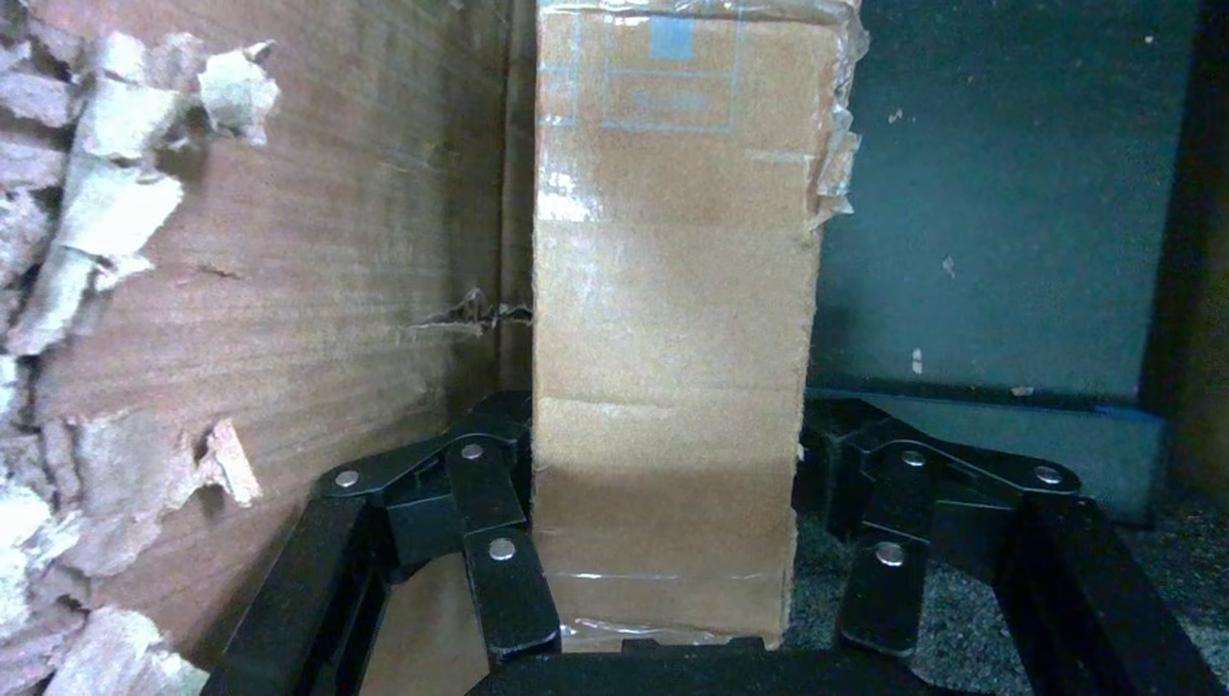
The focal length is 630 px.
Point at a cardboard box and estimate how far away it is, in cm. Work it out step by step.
Position in the image: (667, 292)
Edges: (537, 314), (811, 322)
Size in pixels = sqrt((811 - 537)^2 + (322 - 314)^2) = 274 px
True size: about 5.4 cm
Depth = focal length * true size / size in pixels = 630 * 5.4 / 274 = 12.4 cm
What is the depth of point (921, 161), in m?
0.265
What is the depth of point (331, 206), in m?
0.118
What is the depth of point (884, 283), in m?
0.274
